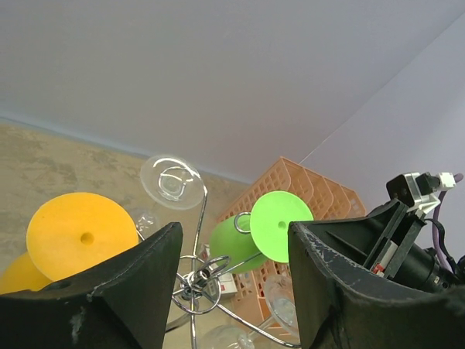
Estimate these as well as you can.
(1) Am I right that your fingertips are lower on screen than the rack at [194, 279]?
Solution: no
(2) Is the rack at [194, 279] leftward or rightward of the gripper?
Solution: left
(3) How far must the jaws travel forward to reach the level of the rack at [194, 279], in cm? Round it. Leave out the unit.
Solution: 3
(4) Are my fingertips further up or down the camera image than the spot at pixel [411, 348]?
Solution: up
